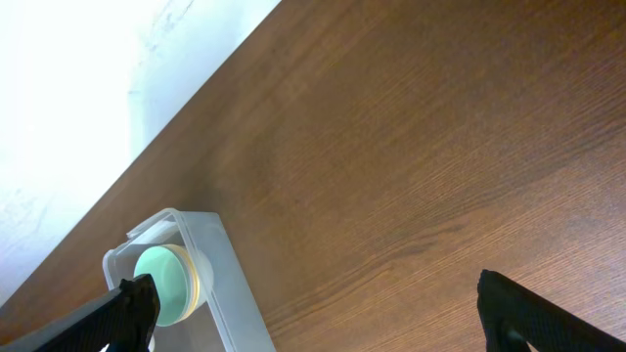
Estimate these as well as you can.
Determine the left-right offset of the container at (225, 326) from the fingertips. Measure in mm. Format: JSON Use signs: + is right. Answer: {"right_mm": -112}
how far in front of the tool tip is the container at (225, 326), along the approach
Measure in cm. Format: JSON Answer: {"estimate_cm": 22.0}
